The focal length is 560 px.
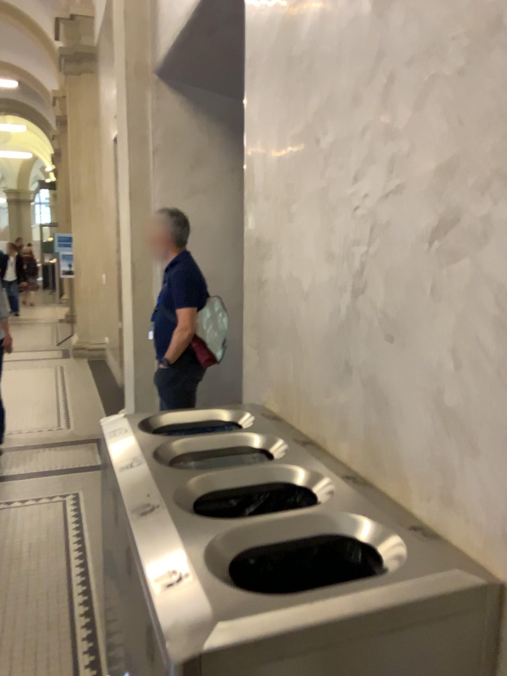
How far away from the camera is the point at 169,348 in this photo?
9.78 feet

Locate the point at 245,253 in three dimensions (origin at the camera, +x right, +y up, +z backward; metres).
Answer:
(-0.03, 0.31, -2.11)

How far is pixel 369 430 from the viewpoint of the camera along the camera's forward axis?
53.5 inches

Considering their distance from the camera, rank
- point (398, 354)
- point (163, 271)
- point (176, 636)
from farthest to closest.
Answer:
point (163, 271), point (398, 354), point (176, 636)

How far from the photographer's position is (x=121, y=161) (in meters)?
3.90

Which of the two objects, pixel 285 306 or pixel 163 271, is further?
pixel 163 271

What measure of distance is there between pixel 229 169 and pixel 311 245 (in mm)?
2458

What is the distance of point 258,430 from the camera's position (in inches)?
72.5

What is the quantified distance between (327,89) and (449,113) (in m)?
0.53

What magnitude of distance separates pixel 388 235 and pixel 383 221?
0.04 metres

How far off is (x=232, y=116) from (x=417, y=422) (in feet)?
10.3

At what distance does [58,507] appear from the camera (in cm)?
341

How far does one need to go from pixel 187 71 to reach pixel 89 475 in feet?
8.94

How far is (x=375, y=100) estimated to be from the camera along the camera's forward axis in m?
1.27

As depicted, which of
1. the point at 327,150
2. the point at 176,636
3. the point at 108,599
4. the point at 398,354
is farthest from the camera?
the point at 108,599

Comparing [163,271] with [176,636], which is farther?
[163,271]

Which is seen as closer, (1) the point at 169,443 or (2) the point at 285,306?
(1) the point at 169,443

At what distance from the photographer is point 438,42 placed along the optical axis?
41.5 inches

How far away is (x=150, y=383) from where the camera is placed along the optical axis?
4.11 m

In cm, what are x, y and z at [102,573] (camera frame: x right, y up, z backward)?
(-74, -115, -271)

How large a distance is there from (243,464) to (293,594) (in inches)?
23.5

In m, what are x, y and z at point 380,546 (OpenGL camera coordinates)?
(0.25, -0.42, -1.10)

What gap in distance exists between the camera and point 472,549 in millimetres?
1024
